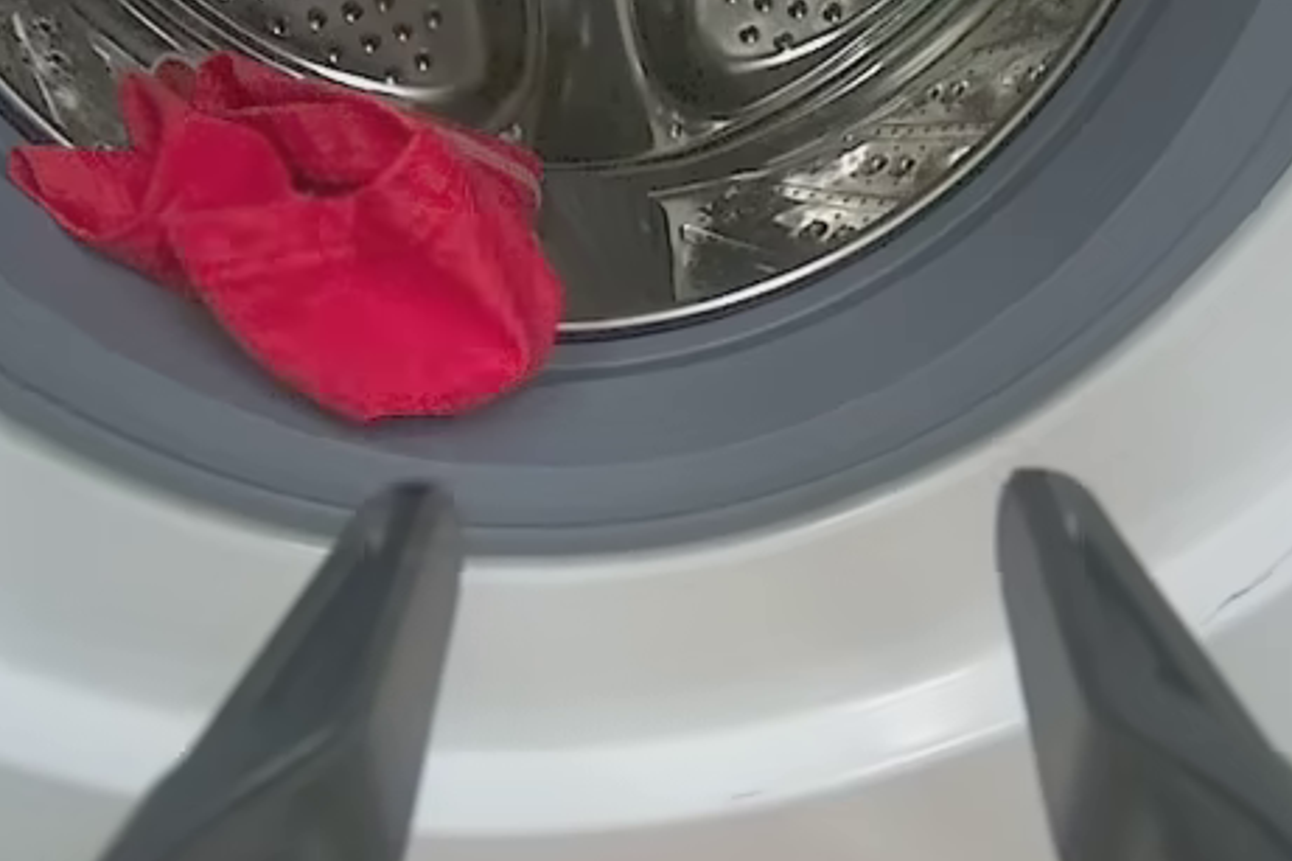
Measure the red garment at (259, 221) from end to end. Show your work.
True span ≈ 12.9 cm
Endpoints: (48, 146), (555, 326)
Span in pixels = √((555 - 48)² + (326 - 146)²) = 538 px
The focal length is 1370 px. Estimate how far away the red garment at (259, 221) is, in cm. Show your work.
Distance from the camera = focal length · true span / span in pixels = 1370 · 12.9 / 538 = 32.8 cm
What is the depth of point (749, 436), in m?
0.320
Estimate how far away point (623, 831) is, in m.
0.366
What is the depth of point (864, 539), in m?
0.340
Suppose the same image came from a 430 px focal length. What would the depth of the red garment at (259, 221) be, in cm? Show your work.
Distance from the camera = focal length · true span / span in pixels = 430 · 12.9 / 538 = 10.3 cm
